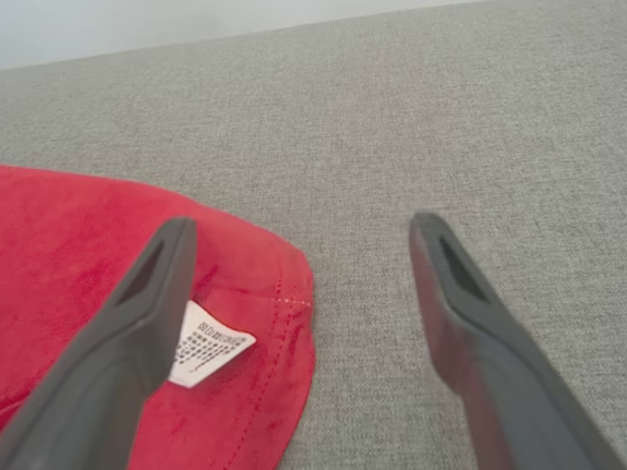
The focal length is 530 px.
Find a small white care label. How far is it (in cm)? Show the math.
Position in the image: (212, 342)
Opposite edges: (184, 386), (221, 323)
Apparent span = sqrt((221 - 184)^2 + (386 - 323)^2) = 73 px
Physical span: about 2.2 cm
Depth = focal length * physical span / apparent span = 530 * 2.2 / 73 = 16.0 cm
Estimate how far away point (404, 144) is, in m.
0.247
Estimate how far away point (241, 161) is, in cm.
25.3
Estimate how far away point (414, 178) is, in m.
0.228
